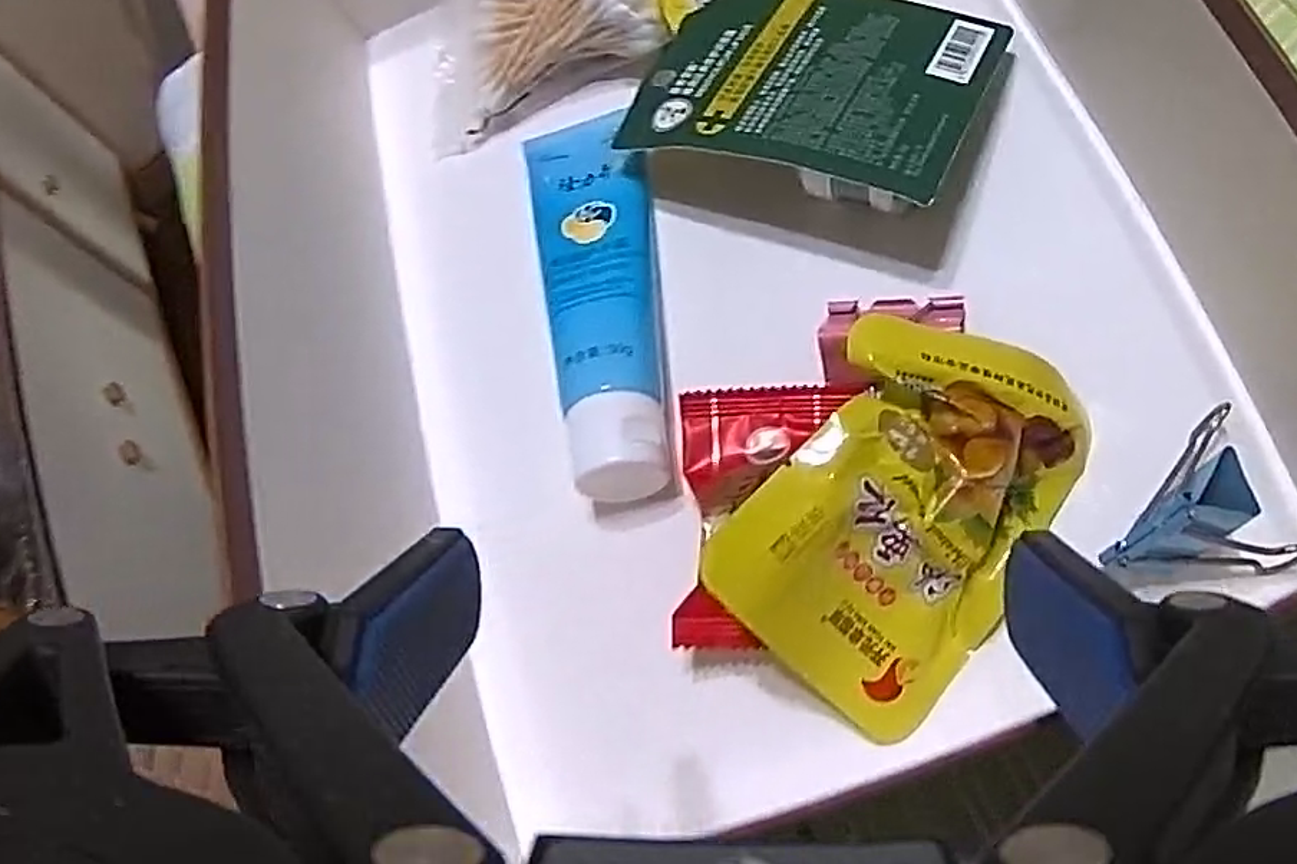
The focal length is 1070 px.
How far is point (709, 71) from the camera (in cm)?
34.3
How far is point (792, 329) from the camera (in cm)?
32.5
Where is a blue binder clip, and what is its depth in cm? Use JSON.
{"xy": [1192, 510], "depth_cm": 23.4}
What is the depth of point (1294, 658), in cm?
8.9
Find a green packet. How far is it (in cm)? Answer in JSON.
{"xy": [822, 89], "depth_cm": 32.5}
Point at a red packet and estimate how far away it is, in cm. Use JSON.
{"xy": [743, 431], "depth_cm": 29.8}
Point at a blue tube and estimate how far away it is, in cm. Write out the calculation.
Location: (587, 296)
Edge pixels: (546, 319), (662, 303)
Size in the image = √((662 − 546)² + (319 − 303)²) = 117 px
Actual size ≈ 3.5 cm
Distance = focal length × actual size ÷ size in the image = 1070 × 3.5 ÷ 117 = 32.0 cm
